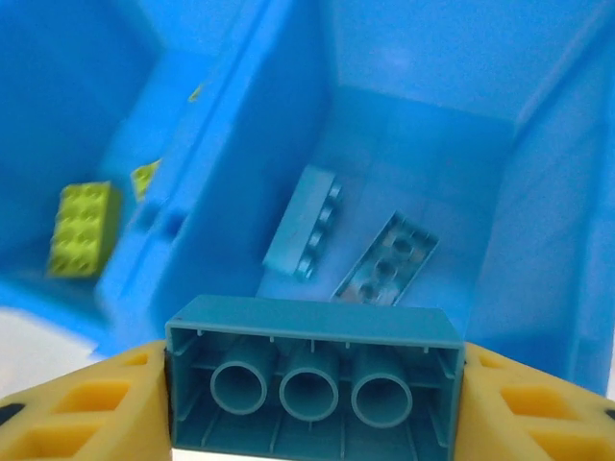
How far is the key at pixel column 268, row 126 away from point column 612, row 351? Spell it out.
Not visible

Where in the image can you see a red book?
Not in frame

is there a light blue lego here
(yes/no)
Yes

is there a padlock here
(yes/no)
No

